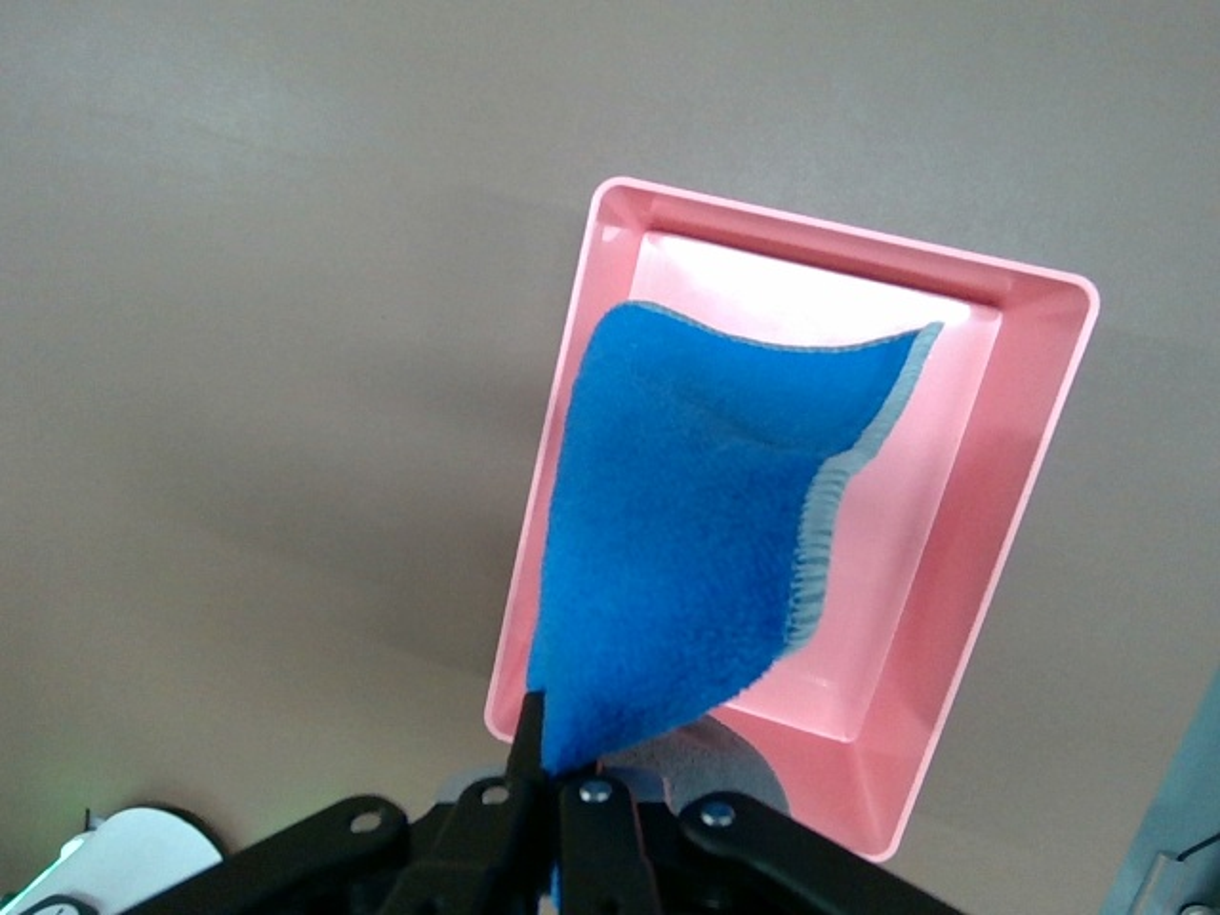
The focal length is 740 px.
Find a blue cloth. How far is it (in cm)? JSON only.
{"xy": [713, 448], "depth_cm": 14.3}
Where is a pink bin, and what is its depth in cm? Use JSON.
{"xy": [845, 715], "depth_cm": 49.5}
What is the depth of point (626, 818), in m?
0.11
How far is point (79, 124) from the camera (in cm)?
52.9
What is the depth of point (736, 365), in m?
0.17
